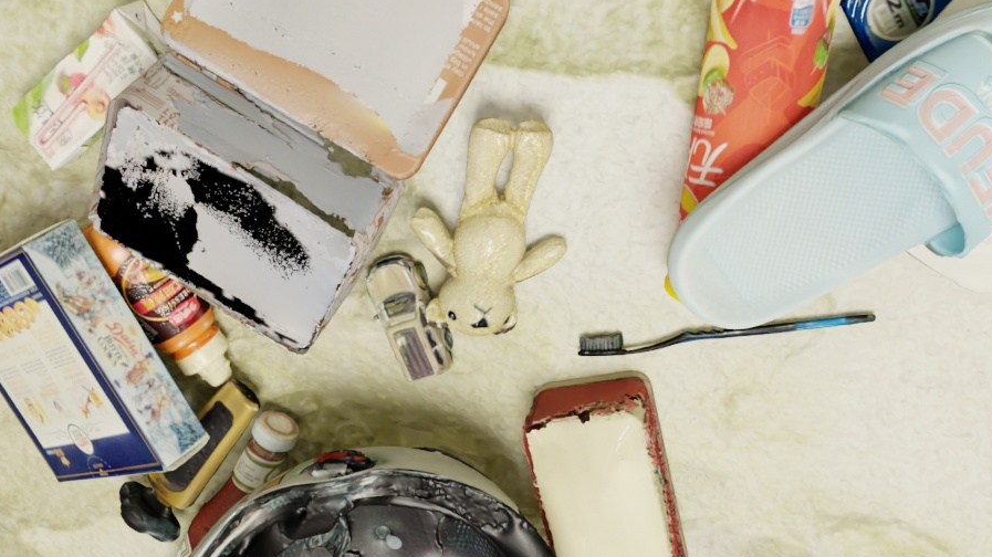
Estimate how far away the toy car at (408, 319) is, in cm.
70.7
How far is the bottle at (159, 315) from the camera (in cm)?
73.8
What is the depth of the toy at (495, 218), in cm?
65.2
